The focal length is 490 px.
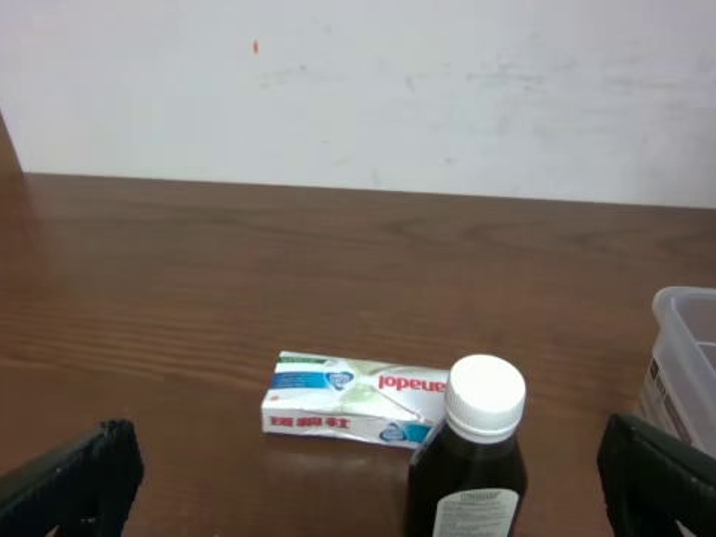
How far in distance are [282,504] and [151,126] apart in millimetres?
529

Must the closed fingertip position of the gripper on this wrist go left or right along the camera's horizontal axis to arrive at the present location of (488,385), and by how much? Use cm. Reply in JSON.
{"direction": "right", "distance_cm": 5.1}

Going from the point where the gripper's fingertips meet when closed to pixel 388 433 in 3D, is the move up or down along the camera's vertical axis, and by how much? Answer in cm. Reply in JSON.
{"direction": "down", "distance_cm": 6.2}

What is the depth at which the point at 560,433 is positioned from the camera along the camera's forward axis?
0.300m

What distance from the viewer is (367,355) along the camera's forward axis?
1.182ft

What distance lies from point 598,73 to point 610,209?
0.516 ft

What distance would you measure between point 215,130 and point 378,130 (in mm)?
207

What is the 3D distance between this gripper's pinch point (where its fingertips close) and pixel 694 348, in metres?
0.192

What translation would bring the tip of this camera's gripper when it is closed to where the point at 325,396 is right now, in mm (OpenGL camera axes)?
(-18, -41, -189)

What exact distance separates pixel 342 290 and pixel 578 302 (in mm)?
206

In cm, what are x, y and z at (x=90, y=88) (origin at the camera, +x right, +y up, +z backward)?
(-33.8, 22.7, -60.7)

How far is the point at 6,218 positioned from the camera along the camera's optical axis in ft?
1.814

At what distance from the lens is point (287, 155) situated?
2.032 feet

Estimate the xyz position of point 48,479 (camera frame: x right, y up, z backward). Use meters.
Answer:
(-0.045, -0.031, -0.069)

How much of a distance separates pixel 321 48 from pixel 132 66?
23.7 cm

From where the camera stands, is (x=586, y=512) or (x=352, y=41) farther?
(x=352, y=41)

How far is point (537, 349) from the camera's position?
366mm

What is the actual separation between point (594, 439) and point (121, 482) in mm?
289

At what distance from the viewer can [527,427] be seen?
0.998 feet

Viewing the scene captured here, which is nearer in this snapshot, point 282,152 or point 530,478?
point 530,478

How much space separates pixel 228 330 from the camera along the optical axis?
384 mm

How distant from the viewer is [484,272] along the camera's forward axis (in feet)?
1.508

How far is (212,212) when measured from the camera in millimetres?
567

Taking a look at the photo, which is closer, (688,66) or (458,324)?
(458,324)

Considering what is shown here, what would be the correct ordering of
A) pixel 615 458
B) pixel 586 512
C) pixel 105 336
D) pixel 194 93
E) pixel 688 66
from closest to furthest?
pixel 615 458 → pixel 586 512 → pixel 105 336 → pixel 688 66 → pixel 194 93

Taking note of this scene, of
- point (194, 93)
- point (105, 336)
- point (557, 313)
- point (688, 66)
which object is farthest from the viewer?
point (194, 93)

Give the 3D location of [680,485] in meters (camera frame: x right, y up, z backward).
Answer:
(0.048, -0.032, -0.071)
